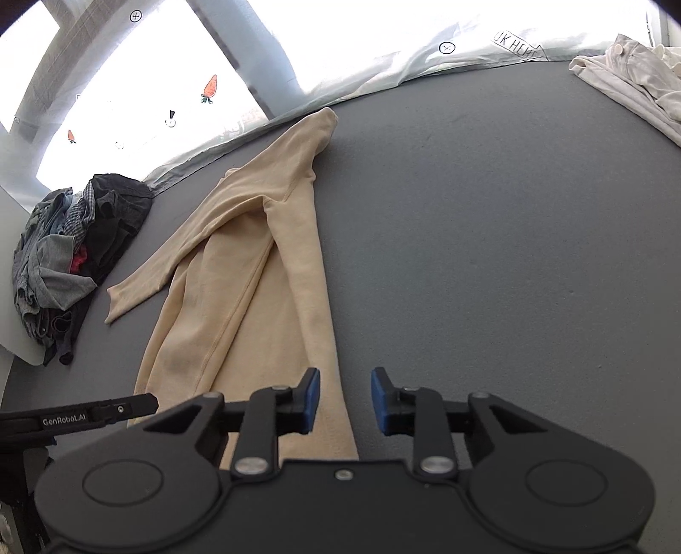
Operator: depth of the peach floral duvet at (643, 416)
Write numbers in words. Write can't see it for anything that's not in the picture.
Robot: can't see it
Operator: Where in the image can you see the translucent printed sheet? Write can't see it for anything that's not in the picture.
Robot: (383, 73)
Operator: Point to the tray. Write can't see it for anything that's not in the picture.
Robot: can't see it
Operator: depth of point (390, 125)
Write numbers in words.
Robot: thirty-seven centimetres
